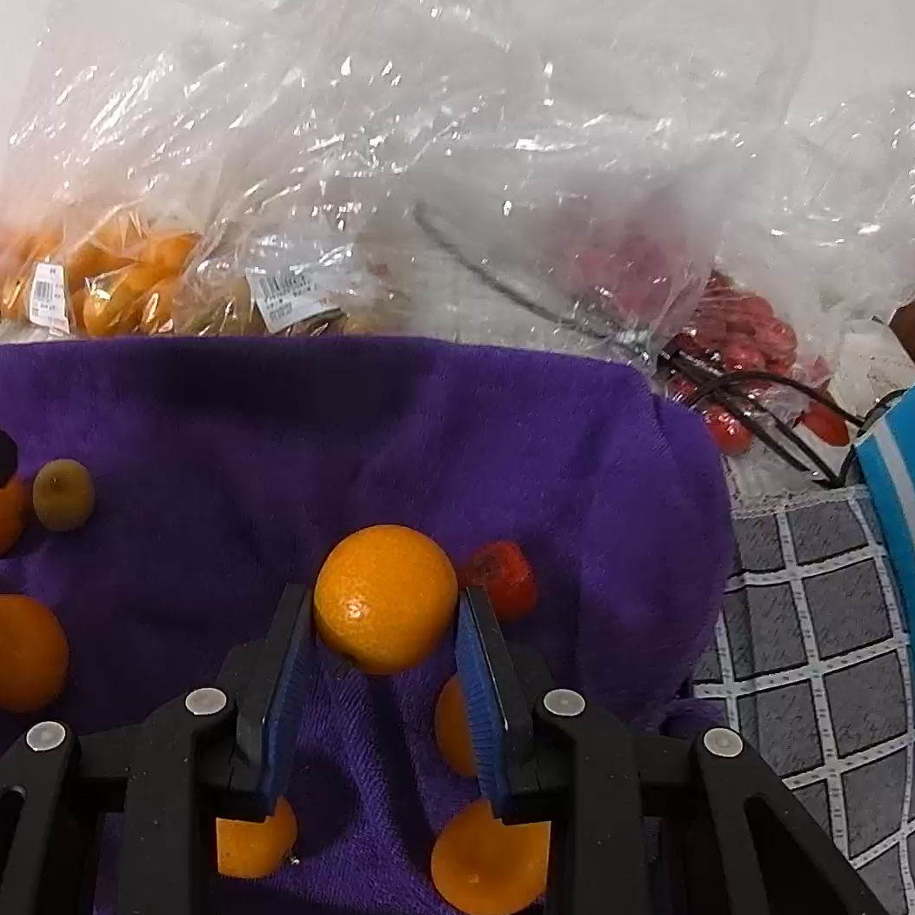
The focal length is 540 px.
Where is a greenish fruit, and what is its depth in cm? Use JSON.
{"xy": [63, 493], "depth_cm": 17.5}
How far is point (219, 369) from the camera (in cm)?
20.3
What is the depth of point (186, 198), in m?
0.24
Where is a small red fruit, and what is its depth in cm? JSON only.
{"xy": [502, 574], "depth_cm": 14.9}
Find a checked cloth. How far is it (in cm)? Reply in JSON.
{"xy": [811, 657], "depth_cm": 13.7}
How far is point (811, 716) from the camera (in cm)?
12.5
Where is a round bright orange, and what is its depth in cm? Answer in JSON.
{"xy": [386, 600], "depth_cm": 10.6}
